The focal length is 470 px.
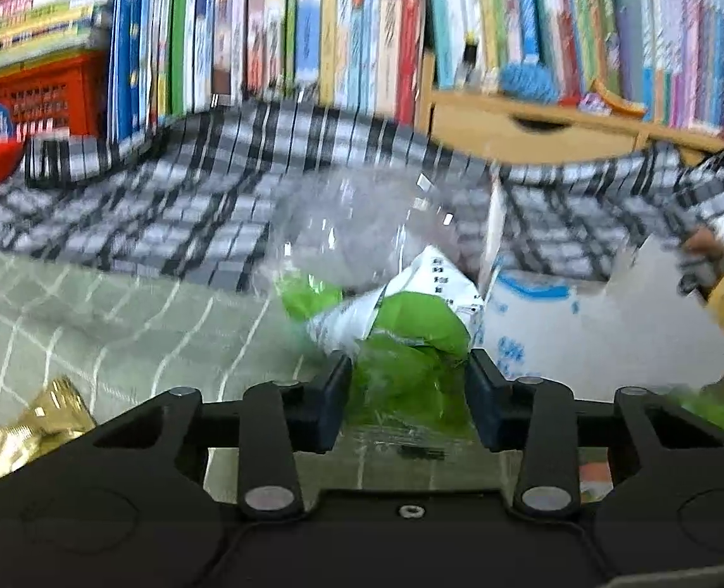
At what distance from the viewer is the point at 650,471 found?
6.0 cm

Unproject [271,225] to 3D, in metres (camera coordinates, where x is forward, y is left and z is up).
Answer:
(0.339, 0.066, 0.049)

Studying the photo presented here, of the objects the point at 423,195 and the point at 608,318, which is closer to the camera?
the point at 608,318

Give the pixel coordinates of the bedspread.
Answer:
(35, 304)

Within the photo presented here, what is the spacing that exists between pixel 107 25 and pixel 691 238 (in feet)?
2.041

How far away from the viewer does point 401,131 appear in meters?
0.446

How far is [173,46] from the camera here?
44.4cm

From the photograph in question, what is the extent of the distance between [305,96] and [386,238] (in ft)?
0.967

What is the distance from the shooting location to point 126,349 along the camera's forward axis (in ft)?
0.659

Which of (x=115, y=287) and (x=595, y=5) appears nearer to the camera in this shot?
(x=115, y=287)

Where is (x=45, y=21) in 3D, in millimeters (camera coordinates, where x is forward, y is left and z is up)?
(385, 375, 294)

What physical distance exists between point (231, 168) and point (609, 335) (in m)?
0.381

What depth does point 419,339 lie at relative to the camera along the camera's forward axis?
0.152 meters

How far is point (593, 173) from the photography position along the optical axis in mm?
437

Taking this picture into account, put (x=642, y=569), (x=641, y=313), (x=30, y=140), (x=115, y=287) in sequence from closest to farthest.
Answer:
(x=642, y=569), (x=641, y=313), (x=115, y=287), (x=30, y=140)

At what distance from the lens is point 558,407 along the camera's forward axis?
0.284 ft

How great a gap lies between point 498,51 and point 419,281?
0.413 meters

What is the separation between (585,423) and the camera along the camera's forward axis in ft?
0.283
